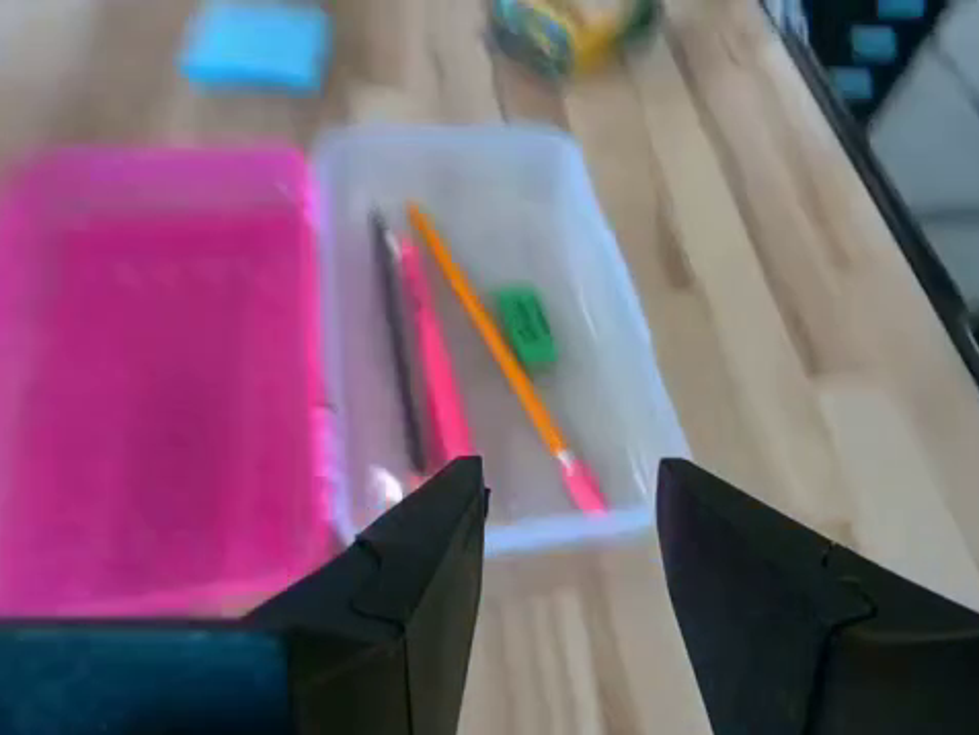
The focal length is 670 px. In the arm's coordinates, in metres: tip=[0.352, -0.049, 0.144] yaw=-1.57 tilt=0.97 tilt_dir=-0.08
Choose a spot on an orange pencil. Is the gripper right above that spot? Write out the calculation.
Orange pencil: pixel (485, 337)
Spot straight below the gripper: (502, 684)
Offset right in the picture ≈ -0.012 m
Offset up in the picture ≈ 0.142 m
Picture right, in the arm's axes = (cos(yaw), sin(yaw)) = (cos(-1.57), sin(-1.57)) = (0.001, -1.000)
Picture up, in the arm's axes = (-sin(yaw), cos(yaw)) = (1.000, 0.001)
Move = offset right * picture right + offset up * picture up = -0.012 * (0.001, -1.000) + 0.142 * (1.000, 0.001) = (0.142, 0.012) m
Target = tip + move = (0.352, -0.049) + (0.142, 0.012) = (0.494, -0.037) m
Length of the move = sqrt(0.142^2 + 0.012^2) = 0.143 m
Lined up (within 0.02 m)? 0.143 >= 0.02, so no
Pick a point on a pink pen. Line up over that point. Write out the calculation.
Pink pen: pixel (436, 380)
Spot straight below the gripper: (502, 684)
Offset right in the picture ≈ -0.032 m
Offset up in the picture ≈ 0.116 m
Picture right, in the arm's axes = (cos(yaw), sin(yaw)) = (cos(-1.57), sin(-1.57)) = (0.001, -1.000)
Picture up, in the arm's axes = (-sin(yaw), cos(yaw)) = (1.000, 0.001)
Move = offset right * picture right + offset up * picture up = -0.032 * (0.001, -1.000) + 0.116 * (1.000, 0.001) = (0.116, 0.032) m
Target = tip + move = (0.352, -0.049) + (0.116, 0.032) = (0.468, -0.017) m
Length of the move = sqrt(0.116^2 + 0.032^2) = 0.120 m
Lined up to begin with (within 0.02 m)? 0.120 >= 0.02, so no
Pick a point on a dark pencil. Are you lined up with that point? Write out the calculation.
Dark pencil: pixel (399, 337)
Spot straight below the gripper: (502, 684)
Offset right in the picture ≈ -0.051 m
Offset up in the picture ≈ 0.142 m
Picture right, in the arm's axes = (cos(yaw), sin(yaw)) = (cos(-1.57), sin(-1.57)) = (0.001, -1.000)
Picture up, in the arm's axes = (-sin(yaw), cos(yaw)) = (1.000, 0.001)
Move = offset right * picture right + offset up * picture up = -0.051 * (0.001, -1.000) + 0.142 * (1.000, 0.001) = (0.142, 0.051) m
Target = tip + move = (0.352, -0.049) + (0.142, 0.051) = (0.494, 0.002) m
Length of the move = sqrt(0.142^2 + 0.051^2) = 0.151 m
Lined up (within 0.02 m)? 0.151 >= 0.02, so no
